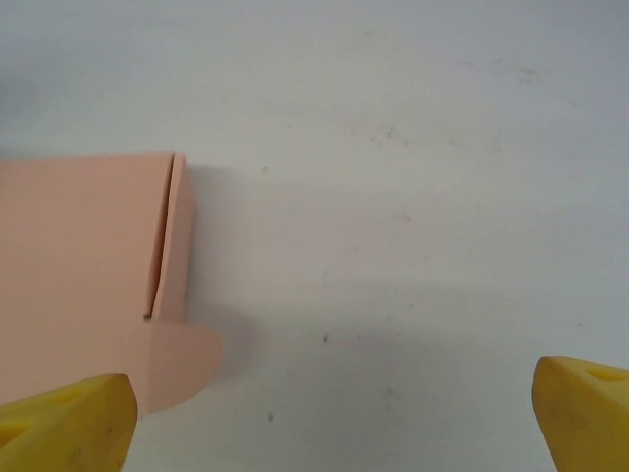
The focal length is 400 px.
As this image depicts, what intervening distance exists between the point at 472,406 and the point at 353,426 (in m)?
0.060

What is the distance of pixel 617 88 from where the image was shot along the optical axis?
0.344 metres

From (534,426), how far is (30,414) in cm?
20.7

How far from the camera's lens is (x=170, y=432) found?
18.5 cm

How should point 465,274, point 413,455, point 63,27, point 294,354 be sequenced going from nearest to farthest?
point 413,455 → point 294,354 → point 465,274 → point 63,27

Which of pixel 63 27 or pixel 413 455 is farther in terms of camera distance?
pixel 63 27

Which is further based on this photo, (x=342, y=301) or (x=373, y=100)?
(x=373, y=100)

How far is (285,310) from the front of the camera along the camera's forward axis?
0.726 feet

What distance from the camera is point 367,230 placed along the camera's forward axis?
0.828 feet

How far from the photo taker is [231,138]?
0.961ft

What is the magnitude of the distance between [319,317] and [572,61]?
0.348 meters

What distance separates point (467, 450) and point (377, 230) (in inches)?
5.01

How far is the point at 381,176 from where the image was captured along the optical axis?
27.8cm

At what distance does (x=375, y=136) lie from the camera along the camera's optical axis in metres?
0.300

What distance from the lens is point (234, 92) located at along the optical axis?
322mm

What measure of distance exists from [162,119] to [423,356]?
24.5 centimetres

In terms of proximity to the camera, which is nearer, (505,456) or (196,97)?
(505,456)

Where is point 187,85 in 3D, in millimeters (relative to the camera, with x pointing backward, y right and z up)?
(-324, -102, 121)

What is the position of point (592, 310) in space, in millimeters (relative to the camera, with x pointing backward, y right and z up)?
(-227, 160, -43)

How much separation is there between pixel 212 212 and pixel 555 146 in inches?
10.17

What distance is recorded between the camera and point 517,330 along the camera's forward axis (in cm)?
21.9

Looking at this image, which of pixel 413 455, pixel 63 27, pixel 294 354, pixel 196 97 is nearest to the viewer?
pixel 413 455

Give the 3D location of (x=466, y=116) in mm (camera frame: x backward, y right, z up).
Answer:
(-316, 121, 95)
